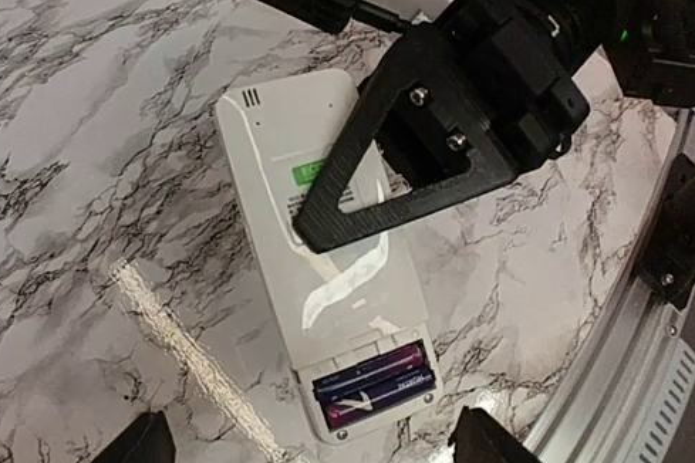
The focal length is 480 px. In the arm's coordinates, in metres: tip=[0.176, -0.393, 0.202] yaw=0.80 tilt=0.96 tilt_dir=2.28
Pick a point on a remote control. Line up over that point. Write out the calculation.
Remote control: pixel (270, 158)
Spot straight below the gripper: (275, 445)
Offset right in the picture ≈ -0.009 m
Offset up in the picture ≈ 0.093 m
Picture right, in the arm's axes = (cos(yaw), sin(yaw)) = (cos(0.80), sin(0.80)) = (0.697, 0.717)
Picture up, in the arm's axes = (-sin(yaw), cos(yaw)) = (-0.717, 0.697)
Move = offset right · picture right + offset up · picture up = -0.009 · (0.697, 0.717) + 0.093 · (-0.717, 0.697) = (-0.073, 0.058) m
Goal = tip + move = (0.176, -0.393) + (-0.073, 0.058) = (0.103, -0.335) m
Length of the move = √((-0.073)² + 0.058²) = 0.093 m
Lined up already (within 0.02 m)? 0.093 ≥ 0.02, so no
